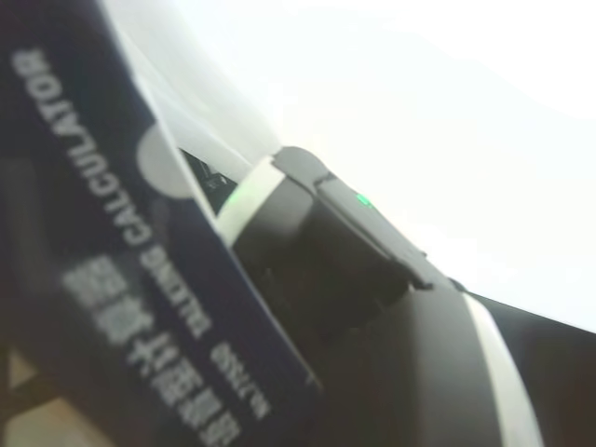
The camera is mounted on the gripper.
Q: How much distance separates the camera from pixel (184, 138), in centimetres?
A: 37.9 cm.
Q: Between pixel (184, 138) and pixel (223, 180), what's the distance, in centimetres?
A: 6.9 cm.
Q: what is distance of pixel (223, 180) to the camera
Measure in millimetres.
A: 417 mm.
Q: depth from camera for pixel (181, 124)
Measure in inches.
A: 14.5 in.
